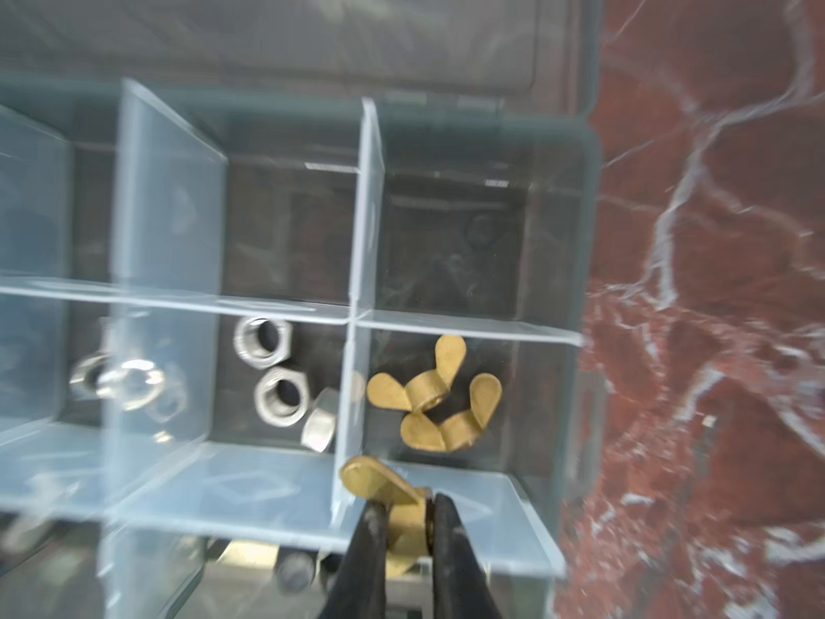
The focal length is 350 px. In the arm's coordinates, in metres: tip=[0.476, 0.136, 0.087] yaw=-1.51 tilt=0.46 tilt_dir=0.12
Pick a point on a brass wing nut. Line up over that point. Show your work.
Brass wing nut: pixel (429, 388)
Going straight down, the gripper lands at: (400, 511)
Error right in the image ~ 0.010 m
Error up in the image ~ 0.019 m
Image right, in the arm's axes = (cos(yaw), sin(yaw)) = (cos(-1.51), sin(-1.51)) = (0.061, -0.998)
Image up, in the arm's axes = (-sin(yaw), cos(yaw)) = (0.998, 0.061)
Move = error right * image right + error up * image up = 0.010 * (0.061, -0.998) + 0.019 * (0.998, 0.061) = (0.020, -0.009) m
Target = tip + move = (0.476, 0.136) + (0.020, -0.009) = (0.496, 0.127) m
Distance to move = sqrt(0.020**2 + (-0.009)**2) = 0.022 m
Lined up before the move (within 0.02 m)? 0.022 >= 0.02, so no
